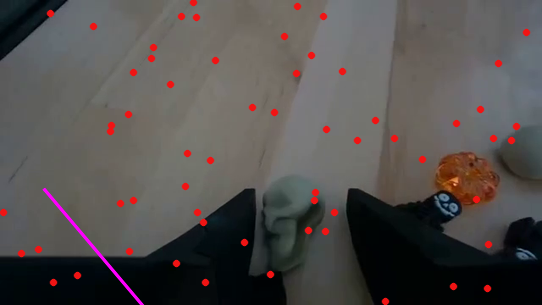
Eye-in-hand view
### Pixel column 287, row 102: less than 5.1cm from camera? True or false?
False.

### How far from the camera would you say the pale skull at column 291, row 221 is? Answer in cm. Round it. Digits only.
10

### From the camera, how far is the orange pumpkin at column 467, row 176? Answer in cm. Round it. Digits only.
11

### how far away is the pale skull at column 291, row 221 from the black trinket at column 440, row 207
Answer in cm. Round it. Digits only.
5

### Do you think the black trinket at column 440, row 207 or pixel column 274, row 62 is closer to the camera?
black trinket at column 440, row 207

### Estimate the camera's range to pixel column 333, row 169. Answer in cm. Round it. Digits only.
11

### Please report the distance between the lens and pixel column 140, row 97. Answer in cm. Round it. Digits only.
12

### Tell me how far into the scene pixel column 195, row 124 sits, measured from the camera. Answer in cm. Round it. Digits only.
12

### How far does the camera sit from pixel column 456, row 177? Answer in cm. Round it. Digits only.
11

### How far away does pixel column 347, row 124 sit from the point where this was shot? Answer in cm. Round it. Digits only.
12

